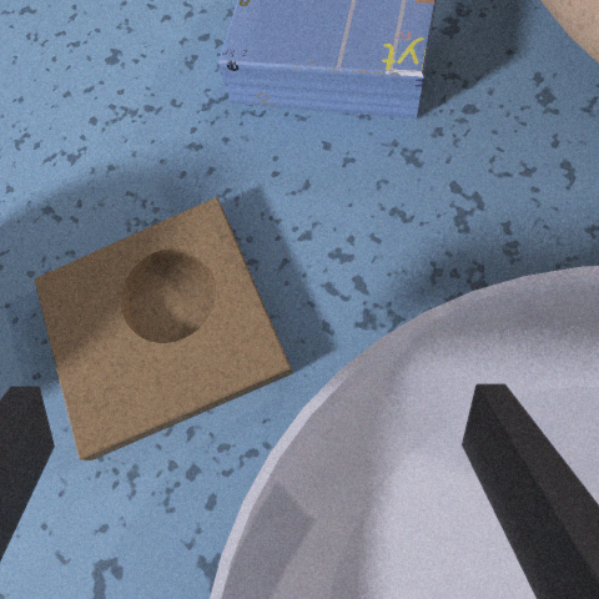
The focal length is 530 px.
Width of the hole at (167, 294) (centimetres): 3.1
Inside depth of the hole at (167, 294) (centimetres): 0.7
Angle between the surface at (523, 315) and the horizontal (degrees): 47
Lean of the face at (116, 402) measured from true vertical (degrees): 90
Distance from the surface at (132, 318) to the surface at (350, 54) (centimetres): 10.9
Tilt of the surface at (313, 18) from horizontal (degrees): 0
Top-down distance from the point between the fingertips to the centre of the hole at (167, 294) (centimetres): 5.5
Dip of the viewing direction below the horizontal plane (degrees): 71
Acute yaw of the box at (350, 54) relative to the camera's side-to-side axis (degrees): 12
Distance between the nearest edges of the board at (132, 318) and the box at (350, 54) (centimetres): 4.2
